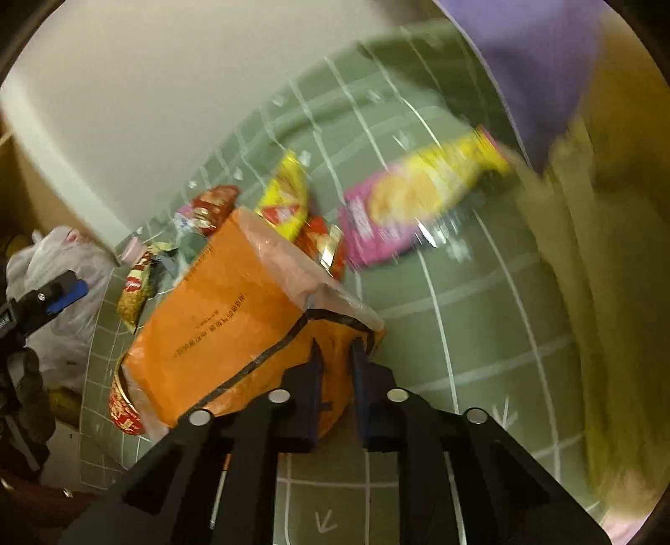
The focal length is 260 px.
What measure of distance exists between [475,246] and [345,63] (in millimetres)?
224

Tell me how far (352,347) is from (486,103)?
0.790 feet

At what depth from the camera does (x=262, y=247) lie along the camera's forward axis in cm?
13.0

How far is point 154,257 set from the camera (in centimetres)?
32.7

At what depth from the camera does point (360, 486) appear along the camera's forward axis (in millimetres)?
101

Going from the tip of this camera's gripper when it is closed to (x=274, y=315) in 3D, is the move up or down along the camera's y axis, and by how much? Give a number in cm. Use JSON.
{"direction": "up", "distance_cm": 2.1}

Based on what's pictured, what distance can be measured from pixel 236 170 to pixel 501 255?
29.8 cm

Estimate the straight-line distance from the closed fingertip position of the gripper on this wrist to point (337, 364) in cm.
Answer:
1.8

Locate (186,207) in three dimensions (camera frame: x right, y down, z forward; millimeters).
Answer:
(-223, -113, 329)

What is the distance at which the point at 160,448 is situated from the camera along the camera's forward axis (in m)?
0.048

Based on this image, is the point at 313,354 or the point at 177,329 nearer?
the point at 313,354

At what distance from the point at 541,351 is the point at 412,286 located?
0.087m

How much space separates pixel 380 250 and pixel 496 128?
0.180 metres

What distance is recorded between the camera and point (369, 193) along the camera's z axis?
0.168m

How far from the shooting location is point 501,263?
0.416 feet

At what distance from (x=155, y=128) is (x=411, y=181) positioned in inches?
14.37

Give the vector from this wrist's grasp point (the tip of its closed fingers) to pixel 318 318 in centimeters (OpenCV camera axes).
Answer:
(-0.9, -2.0, -1.2)

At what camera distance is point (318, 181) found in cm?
22.5

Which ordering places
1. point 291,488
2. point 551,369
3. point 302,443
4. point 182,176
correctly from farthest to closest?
point 182,176 > point 291,488 > point 551,369 > point 302,443

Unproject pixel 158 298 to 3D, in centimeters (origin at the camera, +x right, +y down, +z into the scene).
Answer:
(-25.8, 2.2, 31.0)

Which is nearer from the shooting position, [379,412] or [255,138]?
[379,412]

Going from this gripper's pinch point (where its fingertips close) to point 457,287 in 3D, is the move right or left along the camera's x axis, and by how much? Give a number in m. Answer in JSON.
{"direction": "right", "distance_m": 0.069}

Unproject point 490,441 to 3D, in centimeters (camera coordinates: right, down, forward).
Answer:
(4.3, 4.4, 5.3)

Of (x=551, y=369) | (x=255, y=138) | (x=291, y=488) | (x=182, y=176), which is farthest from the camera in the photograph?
(x=182, y=176)

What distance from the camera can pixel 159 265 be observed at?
13.09 inches

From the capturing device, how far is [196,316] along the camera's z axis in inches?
5.42

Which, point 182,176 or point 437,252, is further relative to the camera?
point 182,176
